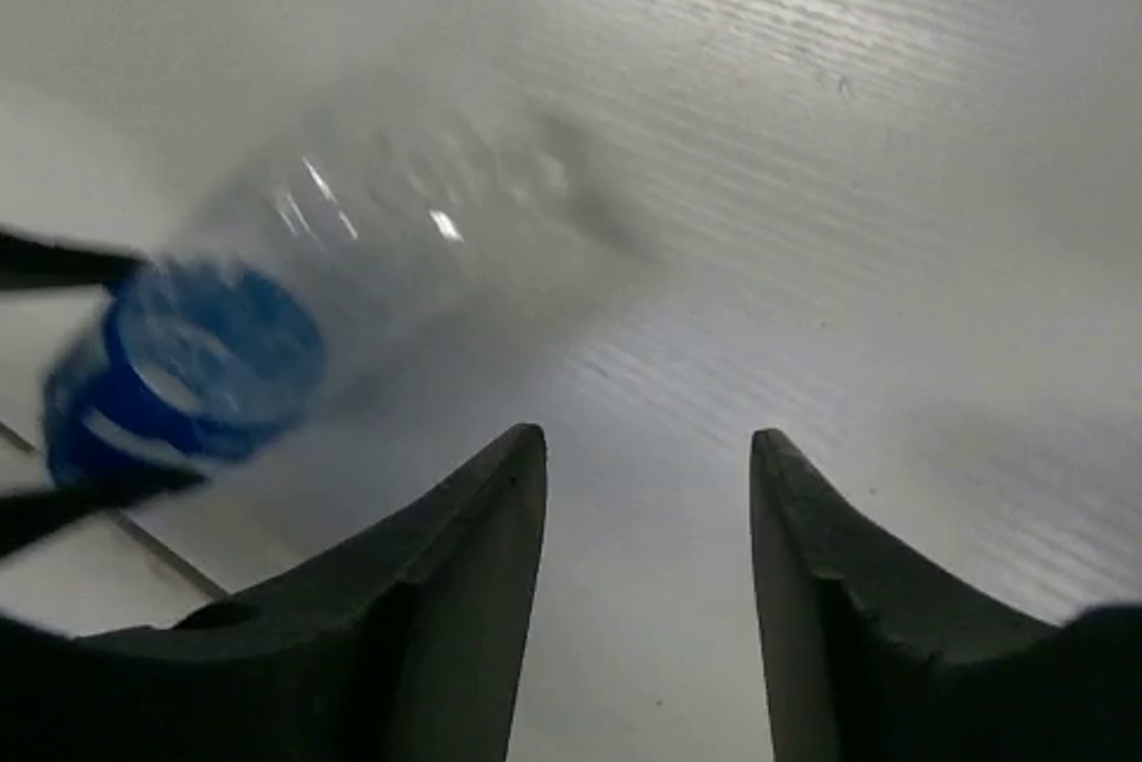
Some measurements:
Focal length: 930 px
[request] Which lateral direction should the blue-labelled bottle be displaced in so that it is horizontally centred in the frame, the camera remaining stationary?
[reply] right
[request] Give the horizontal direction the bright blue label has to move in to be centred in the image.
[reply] right
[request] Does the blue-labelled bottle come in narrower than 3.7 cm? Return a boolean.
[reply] false
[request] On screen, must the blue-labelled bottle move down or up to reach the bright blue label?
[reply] down
